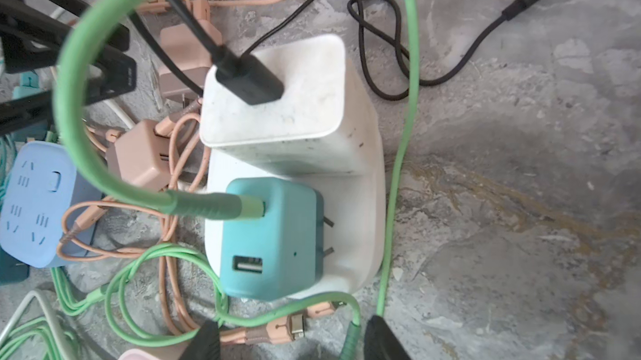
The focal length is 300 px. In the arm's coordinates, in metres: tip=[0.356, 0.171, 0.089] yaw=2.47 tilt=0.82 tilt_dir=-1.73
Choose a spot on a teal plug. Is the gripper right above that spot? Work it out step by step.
Teal plug: pixel (271, 236)
Where the gripper would land: (334, 304)
Offset right in the picture: about -0.004 m
Offset up in the picture: about 0.029 m
Picture right, in the arm's axes = (cos(yaw), sin(yaw)) = (cos(2.47), sin(2.47)) = (-0.783, 0.622)
Picture up, in the arm's axes = (-sin(yaw), cos(yaw)) = (-0.622, -0.783)
Move = offset right * picture right + offset up * picture up = -0.004 * (-0.783, 0.622) + 0.029 * (-0.622, -0.783) = (-0.015, -0.025) m
New position = tip + move = (0.356, 0.171) + (-0.015, -0.025) = (0.341, 0.146) m
Distance to move = sqrt((-0.015)^2 + (-0.025)^2) = 0.029 m
Lined up (within 0.02 m)? 0.029 >= 0.02, so no
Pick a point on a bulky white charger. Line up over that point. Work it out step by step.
Bulky white charger: pixel (284, 101)
Where the gripper would land: (334, 304)
Offset right in the picture: about 0.008 m, ignoring height (the point only appears left of the landing spot because of the viewpoint)
Offset up in the picture: about 0.068 m
Picture right, in the arm's axes = (cos(yaw), sin(yaw)) = (cos(2.47), sin(2.47)) = (-0.783, 0.622)
Picture up, in the arm's axes = (-sin(yaw), cos(yaw)) = (-0.622, -0.783)
Move = offset right * picture right + offset up * picture up = 0.008 * (-0.783, 0.622) + 0.068 * (-0.622, -0.783) = (-0.049, -0.048) m
New position = tip + move = (0.356, 0.171) + (-0.049, -0.048) = (0.307, 0.123) m
Distance to move = sqrt((-0.049)^2 + (-0.048)^2) = 0.069 m
Already lined up (within 0.02 m)? 0.069 >= 0.02, so no
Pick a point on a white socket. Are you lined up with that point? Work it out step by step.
White socket: pixel (360, 199)
Where the gripper would land: (334, 304)
Offset right in the picture: about 0.016 m
Offset up in the picture: about 0.044 m
Picture right, in the arm's axes = (cos(yaw), sin(yaw)) = (cos(2.47), sin(2.47)) = (-0.783, 0.622)
Picture up, in the arm's axes = (-sin(yaw), cos(yaw)) = (-0.622, -0.783)
Move = offset right * picture right + offset up * picture up = 0.016 * (-0.783, 0.622) + 0.044 * (-0.622, -0.783) = (-0.040, -0.024) m
New position = tip + move = (0.356, 0.171) + (-0.040, -0.024) = (0.316, 0.147) m
Distance to move = sqrt((-0.040)^2 + (-0.024)^2) = 0.047 m
Lined up (within 0.02 m)? 0.047 >= 0.02, so no
